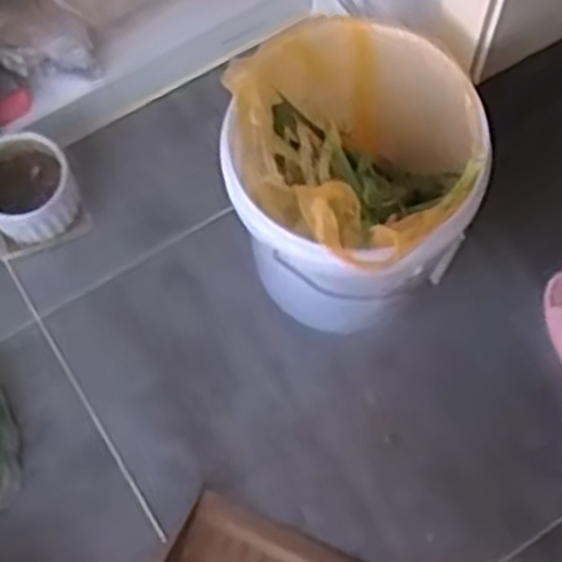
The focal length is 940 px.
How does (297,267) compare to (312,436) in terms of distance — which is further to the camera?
(312,436)

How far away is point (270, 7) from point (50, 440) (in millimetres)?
677

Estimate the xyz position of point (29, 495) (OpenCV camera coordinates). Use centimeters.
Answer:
(-30.2, 25.8, 115.6)

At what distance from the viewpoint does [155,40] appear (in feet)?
4.22

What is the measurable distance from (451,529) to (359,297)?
12.78 inches

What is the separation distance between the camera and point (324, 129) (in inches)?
44.23

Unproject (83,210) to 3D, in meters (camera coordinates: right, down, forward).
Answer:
(-0.266, -0.095, 1.278)

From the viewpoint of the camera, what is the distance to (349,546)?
114.5 centimetres

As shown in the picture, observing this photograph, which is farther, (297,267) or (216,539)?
(216,539)

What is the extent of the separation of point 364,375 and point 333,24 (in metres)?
0.46

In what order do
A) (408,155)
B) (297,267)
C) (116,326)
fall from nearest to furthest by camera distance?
(297,267), (408,155), (116,326)

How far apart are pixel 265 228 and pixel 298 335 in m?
0.28

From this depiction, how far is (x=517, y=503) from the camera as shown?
1169 millimetres

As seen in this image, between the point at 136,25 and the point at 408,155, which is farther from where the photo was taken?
the point at 136,25

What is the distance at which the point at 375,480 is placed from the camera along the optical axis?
46.30 inches

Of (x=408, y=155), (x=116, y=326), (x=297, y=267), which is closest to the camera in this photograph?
(x=297, y=267)

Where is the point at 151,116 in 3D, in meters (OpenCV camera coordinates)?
(-0.186, -0.238, 1.355)

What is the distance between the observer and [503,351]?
1222 mm

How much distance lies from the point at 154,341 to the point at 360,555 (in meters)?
0.37

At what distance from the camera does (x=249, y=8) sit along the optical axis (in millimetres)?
1355

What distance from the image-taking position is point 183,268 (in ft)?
4.10

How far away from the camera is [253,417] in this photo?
119.2 cm

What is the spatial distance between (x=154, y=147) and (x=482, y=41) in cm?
51.1
